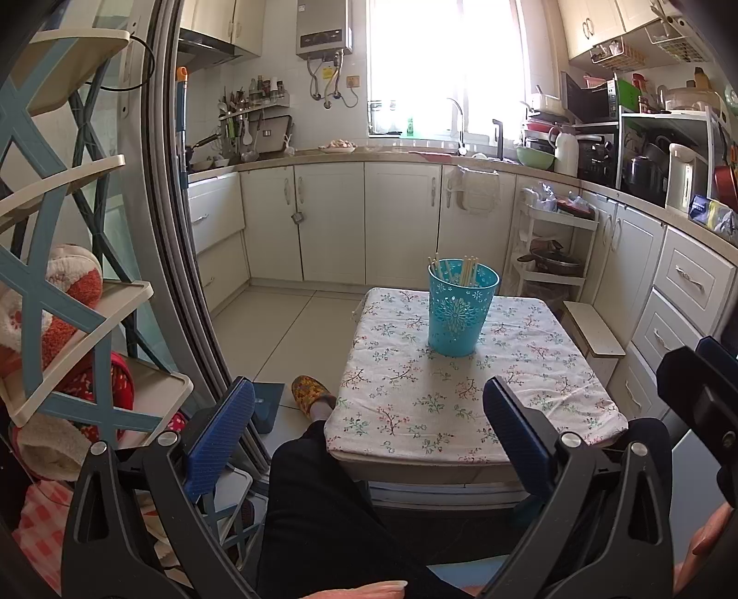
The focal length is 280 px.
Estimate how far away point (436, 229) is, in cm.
135.1
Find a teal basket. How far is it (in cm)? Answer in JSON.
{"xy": [457, 308], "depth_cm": 47.5}
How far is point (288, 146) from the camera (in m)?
1.57
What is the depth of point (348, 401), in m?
0.43
